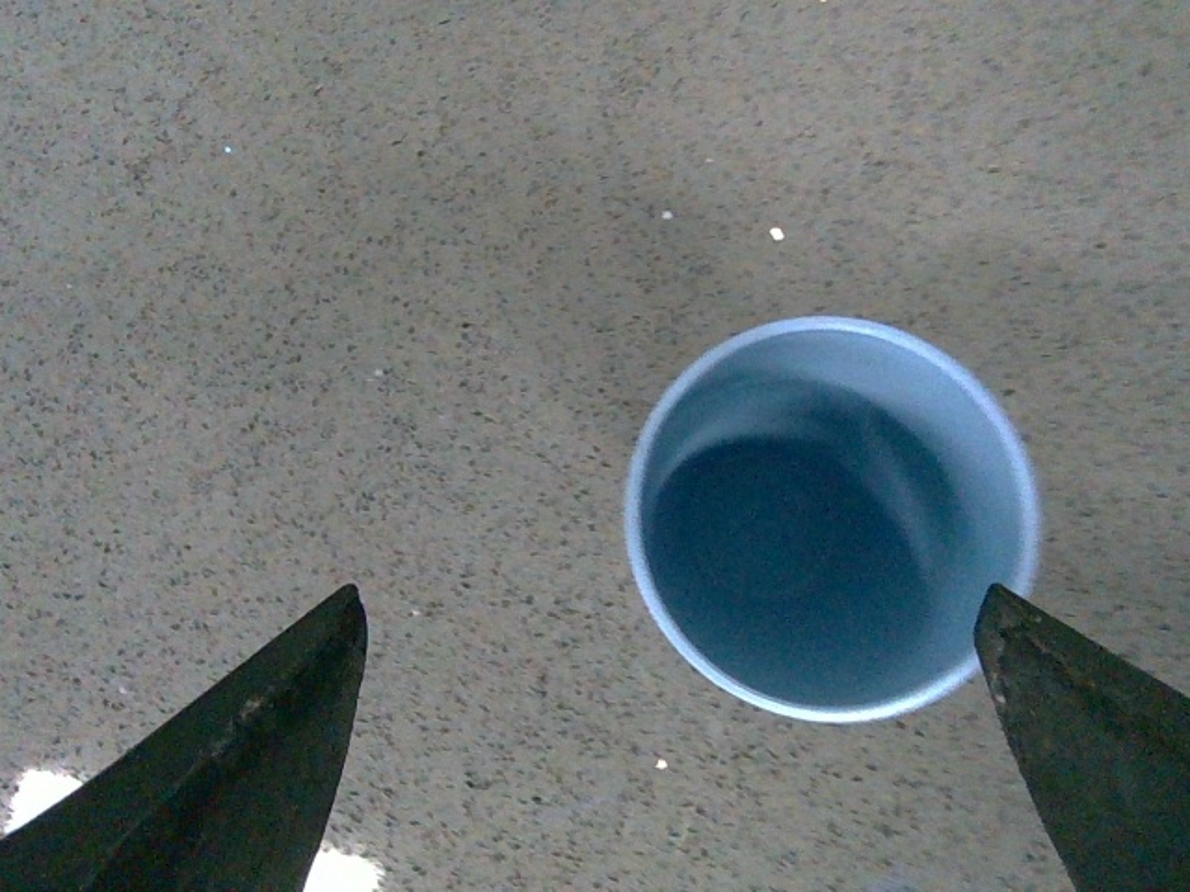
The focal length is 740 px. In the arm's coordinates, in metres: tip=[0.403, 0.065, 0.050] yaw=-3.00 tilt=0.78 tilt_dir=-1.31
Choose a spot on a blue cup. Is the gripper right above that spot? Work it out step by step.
Blue cup: pixel (832, 500)
Going straight down, the gripper lands at: (663, 622)
Offset right in the picture ≈ 0.053 m
Offset up in the picture ≈ 0.041 m
Picture right, in the arm's axes = (cos(yaw), sin(yaw)) = (cos(-3.00), sin(-3.00)) = (-0.990, -0.141)
Picture up, in the arm's axes = (-sin(yaw), cos(yaw)) = (0.141, -0.990)
Move = offset right × picture right + offset up × picture up = 0.053 × (-0.990, -0.141) + 0.041 × (0.141, -0.990) = (-0.047, -0.048) m
Target = tip + move = (0.403, 0.065) + (-0.047, -0.048) = (0.356, 0.017) m
Length of the move = √((-0.047)² + (-0.048)²) = 0.067 m
Lined up (within 0.02 m)? 0.067 ≥ 0.02, so no
